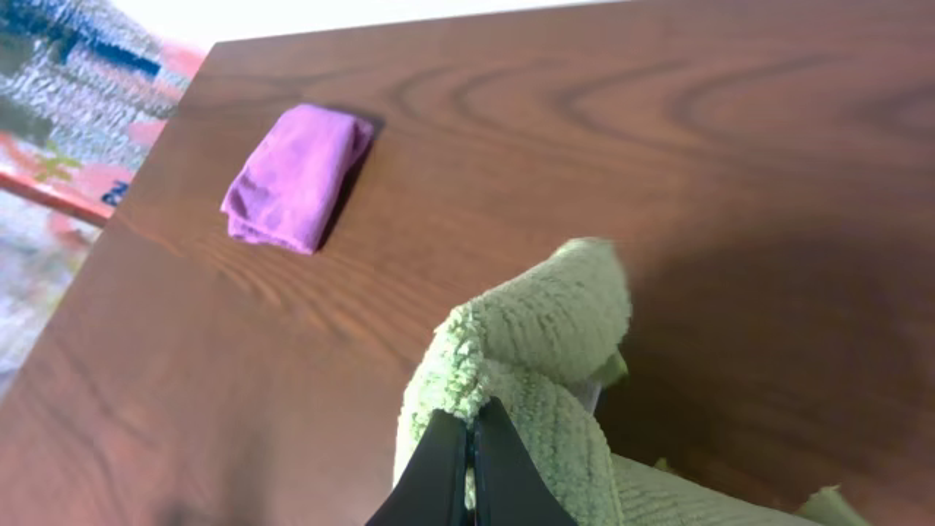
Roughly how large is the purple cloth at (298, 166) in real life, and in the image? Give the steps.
Real size ≈ 15.0 cm
Opposite edges: (261, 243), (326, 110)
Size in pixels = √((326 − 261)² + (243 − 110)²) = 148 px
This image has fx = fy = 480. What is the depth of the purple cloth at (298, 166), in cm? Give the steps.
Distance from the camera = focal length × real size / size in pixels = 480 × 15.0 / 148 = 48.6 cm
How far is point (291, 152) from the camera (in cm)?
47.6
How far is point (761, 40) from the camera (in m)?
0.314
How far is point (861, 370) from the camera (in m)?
0.227
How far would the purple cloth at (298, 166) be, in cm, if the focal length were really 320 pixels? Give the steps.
Distance from the camera = focal length × real size / size in pixels = 320 × 15.0 / 148 = 32.4 cm
